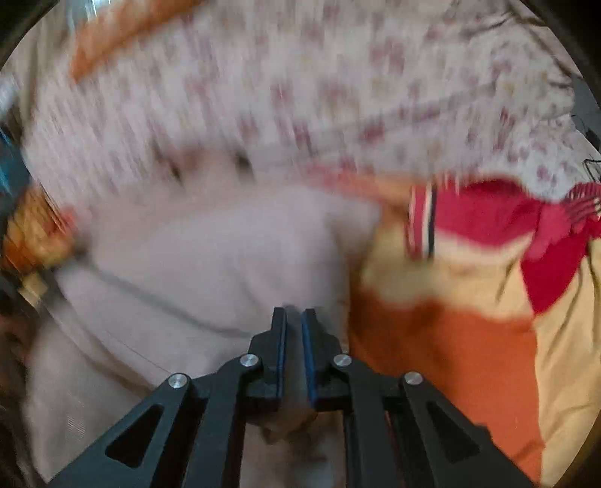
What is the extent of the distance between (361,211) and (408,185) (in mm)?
76

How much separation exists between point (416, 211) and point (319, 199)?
0.307 feet

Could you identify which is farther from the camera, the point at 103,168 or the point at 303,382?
the point at 103,168

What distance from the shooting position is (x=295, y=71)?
217 millimetres

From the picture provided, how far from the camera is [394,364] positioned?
0.118m

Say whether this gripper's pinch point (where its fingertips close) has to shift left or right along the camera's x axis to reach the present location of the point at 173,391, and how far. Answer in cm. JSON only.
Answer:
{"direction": "left", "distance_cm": 3.8}

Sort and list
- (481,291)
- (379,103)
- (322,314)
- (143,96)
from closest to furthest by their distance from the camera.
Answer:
(322,314)
(481,291)
(379,103)
(143,96)

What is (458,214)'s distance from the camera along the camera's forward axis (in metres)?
0.174

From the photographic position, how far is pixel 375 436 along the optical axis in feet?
0.137

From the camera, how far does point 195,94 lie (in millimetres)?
241

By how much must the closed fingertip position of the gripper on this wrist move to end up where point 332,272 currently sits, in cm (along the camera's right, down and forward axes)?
(2.4, -2.7, 0.4)

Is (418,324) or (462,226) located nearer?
(418,324)

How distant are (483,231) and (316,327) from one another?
195mm

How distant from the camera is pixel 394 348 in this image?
4.93 inches

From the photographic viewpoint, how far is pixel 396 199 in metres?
0.209

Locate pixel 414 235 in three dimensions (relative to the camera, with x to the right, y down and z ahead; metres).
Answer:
(0.107, -0.018, 0.178)

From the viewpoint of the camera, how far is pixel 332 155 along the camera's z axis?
0.835ft

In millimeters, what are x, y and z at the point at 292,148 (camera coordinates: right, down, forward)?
(2, -128, 254)

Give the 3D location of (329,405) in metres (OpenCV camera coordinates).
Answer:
(0.013, 0.050, 0.064)

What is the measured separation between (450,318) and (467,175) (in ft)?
0.696

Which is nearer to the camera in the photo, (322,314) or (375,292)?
(322,314)

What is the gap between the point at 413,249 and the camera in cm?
17.2

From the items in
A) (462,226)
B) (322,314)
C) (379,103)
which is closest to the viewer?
(322,314)

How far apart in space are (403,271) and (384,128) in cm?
17.4

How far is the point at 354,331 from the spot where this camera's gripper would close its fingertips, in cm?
4.1

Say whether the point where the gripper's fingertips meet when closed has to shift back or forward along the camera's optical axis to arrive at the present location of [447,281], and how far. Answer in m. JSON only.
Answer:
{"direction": "forward", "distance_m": 0.021}
